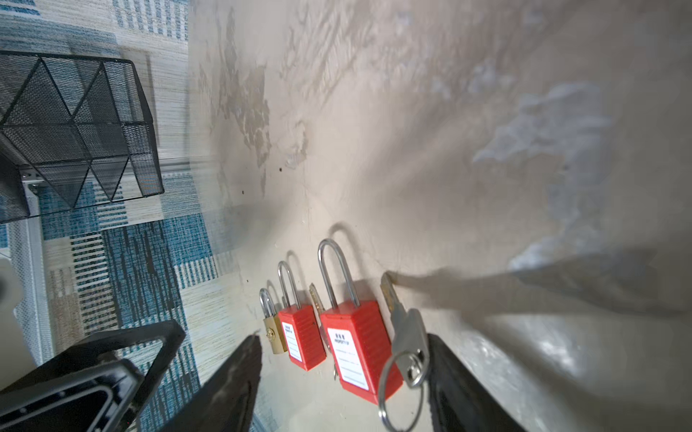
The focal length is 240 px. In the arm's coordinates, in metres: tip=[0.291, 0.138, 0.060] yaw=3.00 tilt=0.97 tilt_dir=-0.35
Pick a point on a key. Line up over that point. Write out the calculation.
Key: pixel (406, 337)
Where the gripper would land: (414, 306)
Error right in the picture ≈ 0.013 m, ignoring height (the point only appears left of the landing spot because of the viewpoint)
Error up in the picture ≈ 0.003 m
Picture right, in the arm's axes = (cos(yaw), sin(yaw)) = (cos(3.00), sin(3.00)) = (-0.990, 0.141)
Picture up, in the arm's axes = (-sin(yaw), cos(yaw)) = (-0.141, -0.990)
Move = error right × picture right + error up × picture up = 0.013 × (-0.990, 0.141) + 0.003 × (-0.141, -0.990) = (-0.013, -0.001) m
New position = tip + move = (0.291, 0.138) + (-0.013, -0.001) = (0.278, 0.137) m
Distance to move = √((-0.013)² + (-0.001)²) = 0.013 m
Already lined up (within 0.02 m)? 0.013 < 0.02, so yes
